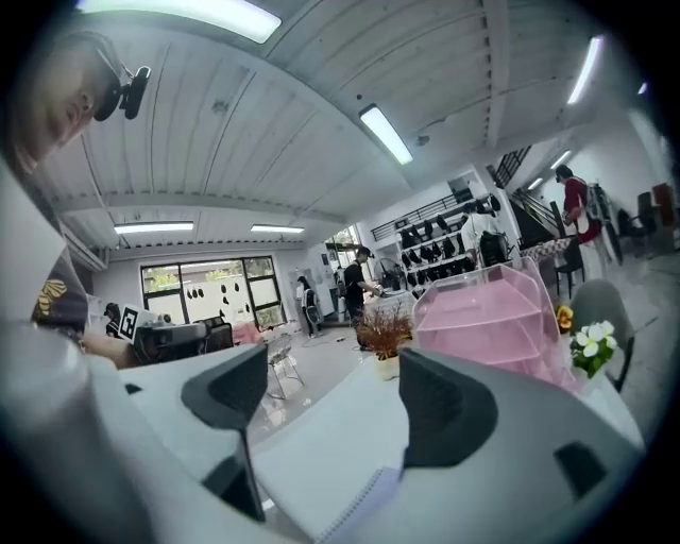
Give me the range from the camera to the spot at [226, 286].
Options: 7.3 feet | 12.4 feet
12.4 feet
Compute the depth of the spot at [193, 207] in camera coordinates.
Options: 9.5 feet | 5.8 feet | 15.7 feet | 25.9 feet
5.8 feet
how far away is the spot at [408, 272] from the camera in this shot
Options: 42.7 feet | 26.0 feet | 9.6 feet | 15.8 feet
9.6 feet
